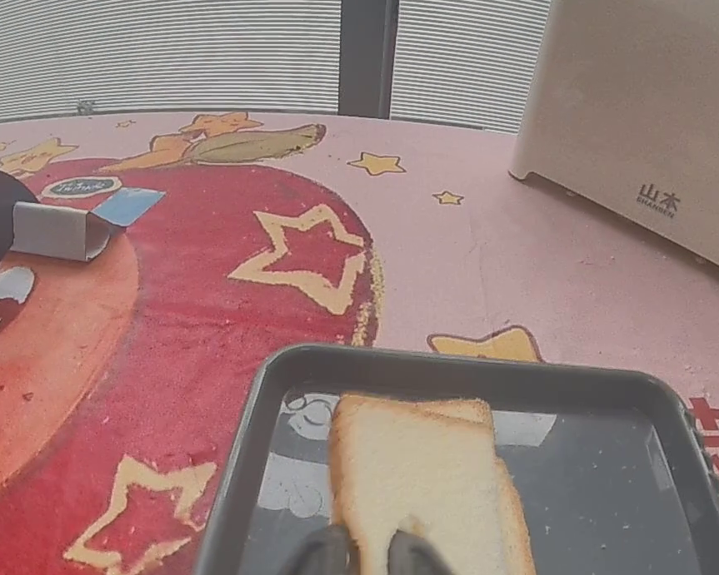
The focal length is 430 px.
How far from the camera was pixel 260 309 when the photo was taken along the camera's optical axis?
18.8 centimetres

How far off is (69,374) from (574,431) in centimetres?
19.5

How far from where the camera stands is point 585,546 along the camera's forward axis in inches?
4.26

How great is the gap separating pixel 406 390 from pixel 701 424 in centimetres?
12.6

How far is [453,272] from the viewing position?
21.4 cm

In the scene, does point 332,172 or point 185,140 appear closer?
point 332,172

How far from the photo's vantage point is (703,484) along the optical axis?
11.3cm

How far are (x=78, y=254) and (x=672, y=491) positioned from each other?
284 mm

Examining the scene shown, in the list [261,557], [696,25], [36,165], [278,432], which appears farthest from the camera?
[36,165]

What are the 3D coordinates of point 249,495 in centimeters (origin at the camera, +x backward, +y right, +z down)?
(-11.6, -3.2, 6.0)

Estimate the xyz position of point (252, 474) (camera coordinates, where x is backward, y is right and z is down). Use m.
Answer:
(-0.120, -0.032, 0.055)

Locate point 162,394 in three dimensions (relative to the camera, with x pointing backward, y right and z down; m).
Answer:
(-0.150, -0.073, 0.039)

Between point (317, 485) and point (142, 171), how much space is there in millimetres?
276

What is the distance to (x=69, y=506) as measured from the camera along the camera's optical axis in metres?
0.112

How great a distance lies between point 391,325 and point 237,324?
0.065m

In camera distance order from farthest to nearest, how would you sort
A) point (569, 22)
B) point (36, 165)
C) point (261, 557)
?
point (36, 165) > point (569, 22) > point (261, 557)

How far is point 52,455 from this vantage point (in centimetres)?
12.5

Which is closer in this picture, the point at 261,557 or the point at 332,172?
the point at 261,557

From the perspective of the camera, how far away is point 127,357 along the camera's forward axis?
0.162 m

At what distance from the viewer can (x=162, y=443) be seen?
5.26 inches

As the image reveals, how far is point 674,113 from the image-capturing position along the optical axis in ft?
0.695

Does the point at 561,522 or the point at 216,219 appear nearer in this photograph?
the point at 561,522

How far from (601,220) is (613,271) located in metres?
0.062
